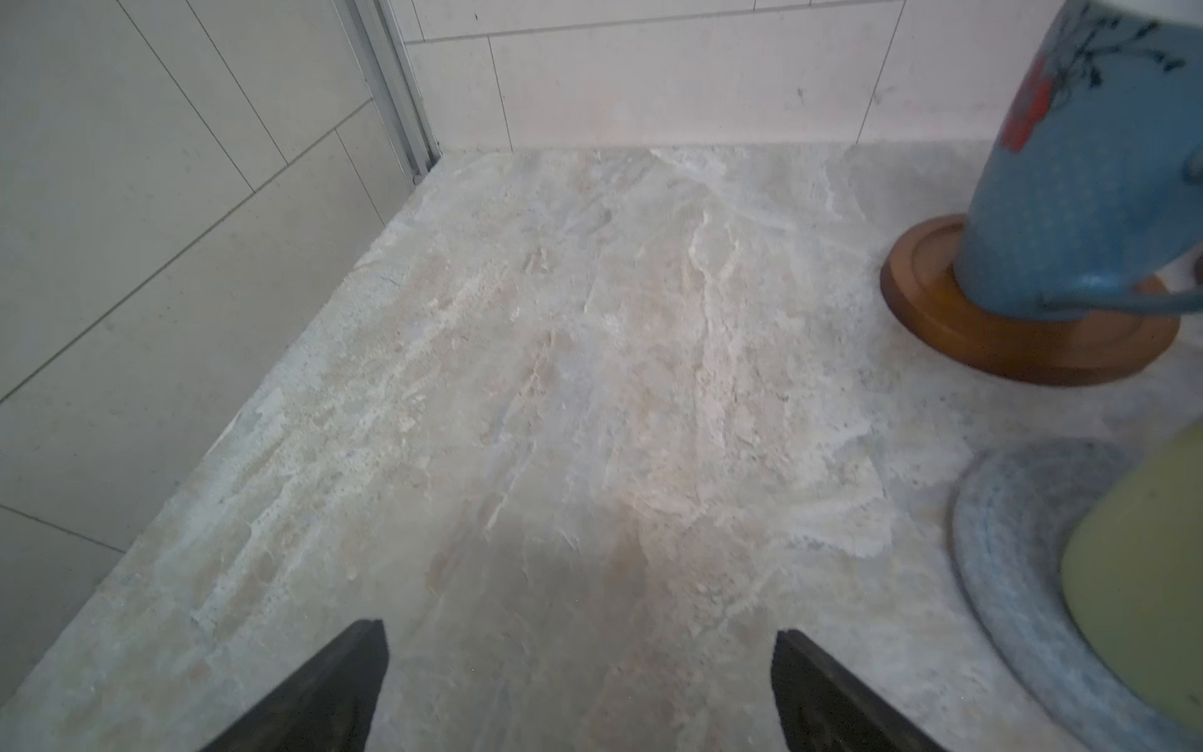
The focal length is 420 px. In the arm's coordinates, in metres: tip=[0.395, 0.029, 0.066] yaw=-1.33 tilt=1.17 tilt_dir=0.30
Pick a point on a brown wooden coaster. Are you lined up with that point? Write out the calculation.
Brown wooden coaster: at (963, 326)
Spot straight below the gripper: (600, 691)
Offset right in the image ~ 0.174 m
Offset up in the image ~ 0.127 m
Image right, in the arm's axes = (cos(yaw), sin(yaw)) = (cos(-1.33), sin(-1.33)) = (0.238, -0.971)
Image up, in the arm's axes = (-sin(yaw), cos(yaw)) = (0.971, 0.238)
Move = offset right * image right + offset up * image up = 0.174 * (0.238, -0.971) + 0.127 * (0.971, 0.238) = (0.165, -0.139) m
Target = tip + move = (0.395, 0.029) + (0.165, -0.139) = (0.560, -0.110) m
Length of the move = sqrt(0.165**2 + (-0.139)**2) = 0.216 m
Lined up (within 0.02 m)? 0.216 >= 0.02, so no
